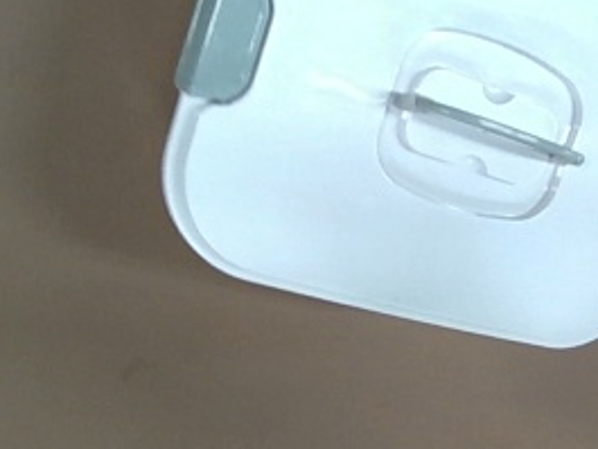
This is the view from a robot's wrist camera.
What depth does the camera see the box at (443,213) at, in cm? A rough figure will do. 50
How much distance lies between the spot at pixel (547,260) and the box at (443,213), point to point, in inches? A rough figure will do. 3
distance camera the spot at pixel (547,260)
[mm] 534
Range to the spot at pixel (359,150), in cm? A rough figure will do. 48
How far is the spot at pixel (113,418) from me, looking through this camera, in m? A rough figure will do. 0.65
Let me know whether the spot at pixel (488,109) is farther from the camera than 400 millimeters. Yes
